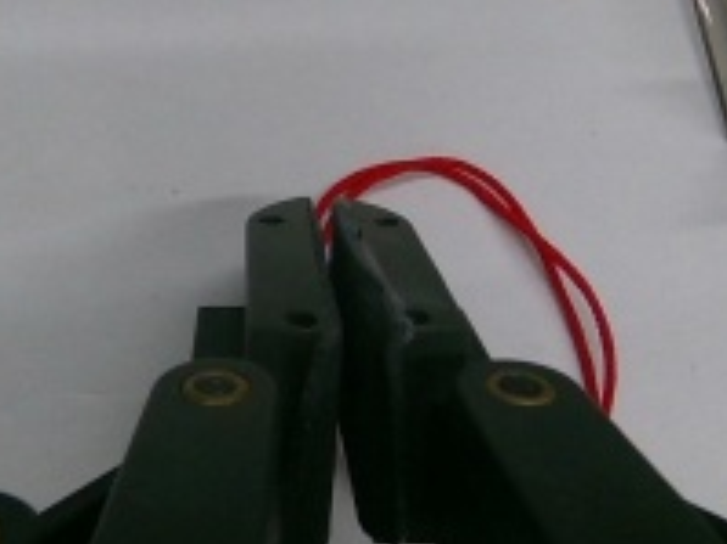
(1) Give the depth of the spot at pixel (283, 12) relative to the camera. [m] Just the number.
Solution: 0.123
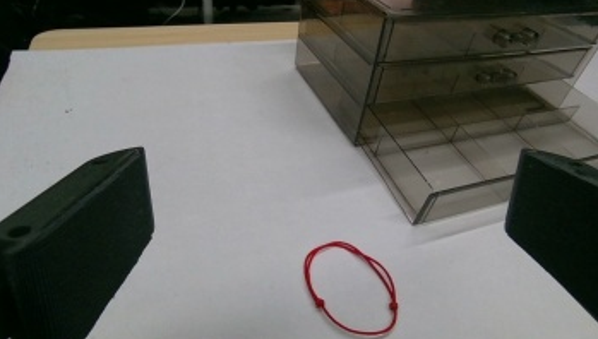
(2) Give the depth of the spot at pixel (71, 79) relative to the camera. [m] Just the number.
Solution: 0.323
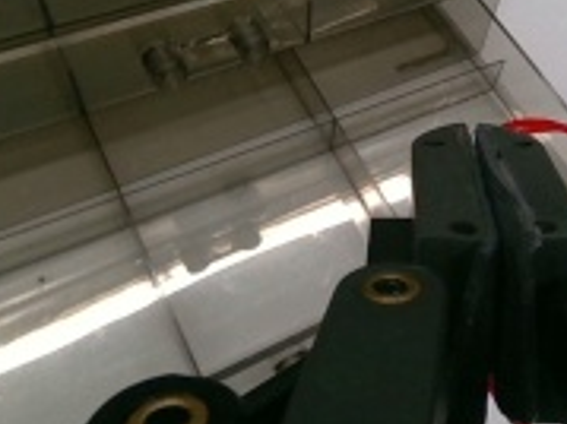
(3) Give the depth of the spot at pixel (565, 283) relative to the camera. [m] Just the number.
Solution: 0.077
